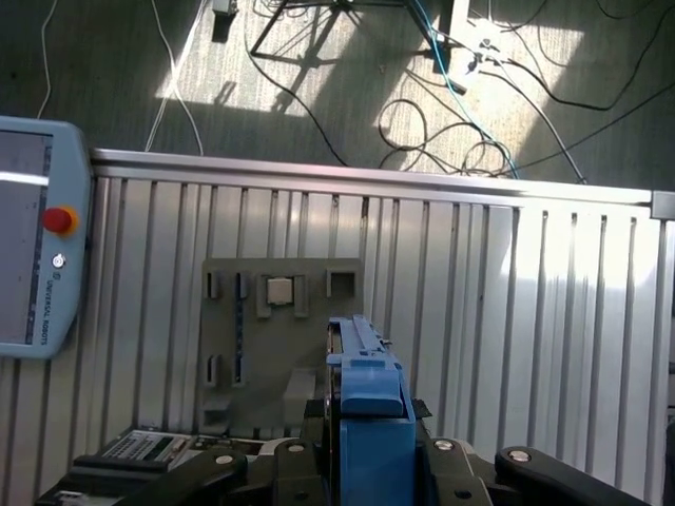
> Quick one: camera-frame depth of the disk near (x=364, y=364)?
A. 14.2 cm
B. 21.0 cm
A
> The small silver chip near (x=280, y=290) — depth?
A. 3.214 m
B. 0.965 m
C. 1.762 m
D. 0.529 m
D
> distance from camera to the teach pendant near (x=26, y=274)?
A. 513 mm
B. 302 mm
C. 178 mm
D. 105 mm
A
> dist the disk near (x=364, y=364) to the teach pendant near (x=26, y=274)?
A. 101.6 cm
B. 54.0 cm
B
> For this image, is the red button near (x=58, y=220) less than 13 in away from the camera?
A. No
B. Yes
A
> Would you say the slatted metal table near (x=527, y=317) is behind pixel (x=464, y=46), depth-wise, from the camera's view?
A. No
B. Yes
A
